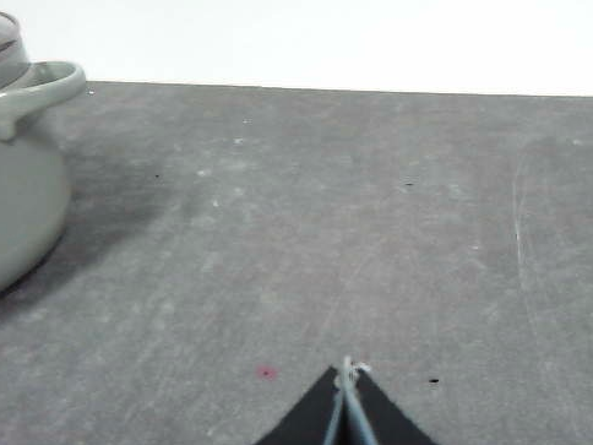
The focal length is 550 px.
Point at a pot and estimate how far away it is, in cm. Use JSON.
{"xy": [10, 182], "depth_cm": 31.0}
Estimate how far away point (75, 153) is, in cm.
53.1
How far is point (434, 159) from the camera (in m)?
0.55
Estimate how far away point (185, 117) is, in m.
0.62
